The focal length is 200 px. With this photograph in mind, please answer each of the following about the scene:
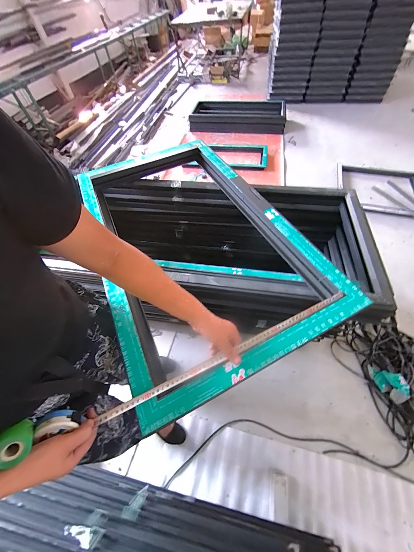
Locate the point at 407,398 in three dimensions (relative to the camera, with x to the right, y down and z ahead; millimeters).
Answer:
(1034, 627, 1054)

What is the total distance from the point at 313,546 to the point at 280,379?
58.9 cm

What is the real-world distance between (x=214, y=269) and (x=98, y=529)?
796 millimetres

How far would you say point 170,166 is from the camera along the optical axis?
97.4 cm

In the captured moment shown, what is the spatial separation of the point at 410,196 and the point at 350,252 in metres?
1.68

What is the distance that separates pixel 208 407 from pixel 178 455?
0.25 metres

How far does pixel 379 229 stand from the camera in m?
1.71

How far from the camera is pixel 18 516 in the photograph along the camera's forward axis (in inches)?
22.20

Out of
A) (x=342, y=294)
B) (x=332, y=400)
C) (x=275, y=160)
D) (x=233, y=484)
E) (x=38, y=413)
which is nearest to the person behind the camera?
(x=38, y=413)

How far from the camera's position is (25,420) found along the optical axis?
1.092 feet

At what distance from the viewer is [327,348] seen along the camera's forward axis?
1.26 m

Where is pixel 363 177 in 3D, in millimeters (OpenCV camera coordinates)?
(1581, -1014, 2040)

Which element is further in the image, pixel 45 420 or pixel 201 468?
pixel 201 468

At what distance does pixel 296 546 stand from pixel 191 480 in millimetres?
493

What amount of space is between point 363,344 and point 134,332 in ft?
4.41

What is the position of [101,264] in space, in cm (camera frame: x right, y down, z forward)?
(-18.6, -2.2, 36.2)

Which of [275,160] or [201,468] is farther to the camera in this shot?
[275,160]

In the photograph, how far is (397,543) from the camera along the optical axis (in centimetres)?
82.7

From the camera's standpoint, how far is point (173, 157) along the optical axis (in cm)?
96.7

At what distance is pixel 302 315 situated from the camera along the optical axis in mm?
480

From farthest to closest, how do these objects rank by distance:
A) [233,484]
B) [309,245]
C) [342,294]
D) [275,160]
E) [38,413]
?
[275,160] > [233,484] > [309,245] > [342,294] > [38,413]

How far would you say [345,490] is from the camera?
905 millimetres

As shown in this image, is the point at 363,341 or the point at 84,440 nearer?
the point at 84,440
